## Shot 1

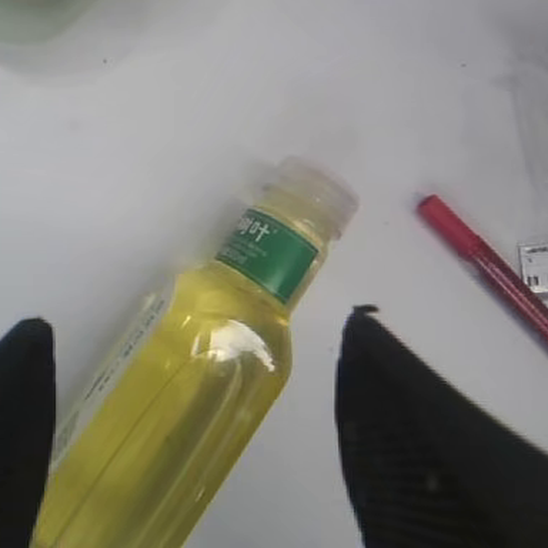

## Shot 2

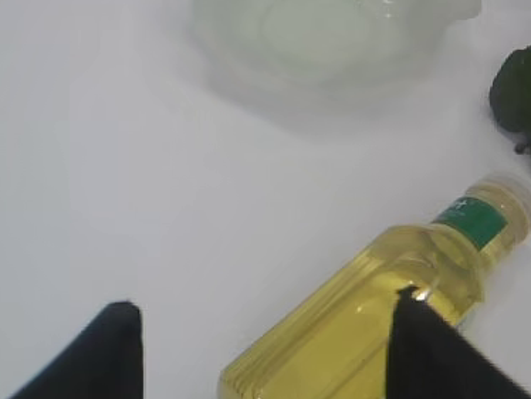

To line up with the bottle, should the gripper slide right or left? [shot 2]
Right
